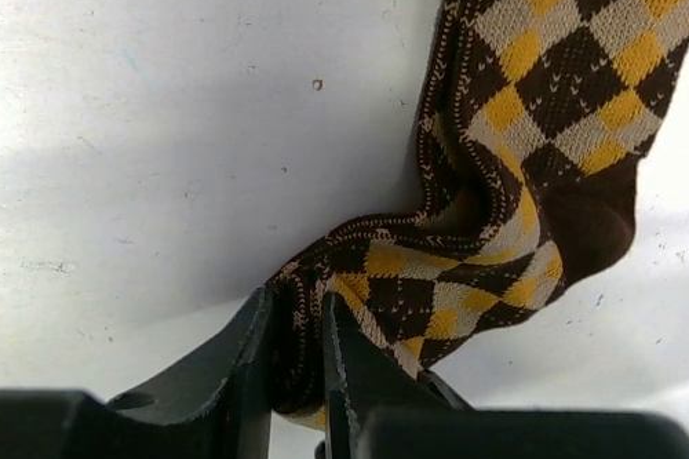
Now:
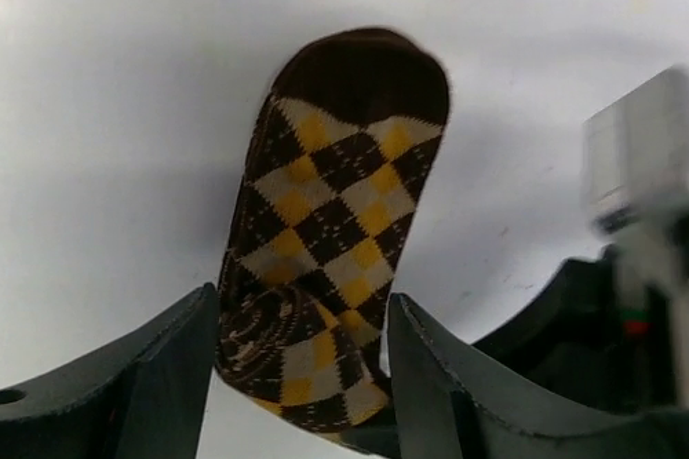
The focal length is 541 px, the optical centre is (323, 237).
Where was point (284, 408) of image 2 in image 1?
moved
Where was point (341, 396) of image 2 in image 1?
moved
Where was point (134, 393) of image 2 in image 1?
on the gripper
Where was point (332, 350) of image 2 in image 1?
moved
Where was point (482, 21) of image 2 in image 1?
out of view
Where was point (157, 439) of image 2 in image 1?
on the gripper
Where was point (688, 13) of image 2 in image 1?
out of view
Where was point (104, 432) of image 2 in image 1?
on the gripper
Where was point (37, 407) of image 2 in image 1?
on the gripper
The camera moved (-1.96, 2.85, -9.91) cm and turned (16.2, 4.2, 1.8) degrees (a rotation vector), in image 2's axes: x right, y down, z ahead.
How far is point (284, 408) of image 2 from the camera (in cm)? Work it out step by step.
In image 1: it moved, so can't triangulate
Depth: about 20.1 cm
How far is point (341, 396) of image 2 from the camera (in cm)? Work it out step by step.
In image 1: it moved, so can't triangulate
Depth: about 20.6 cm
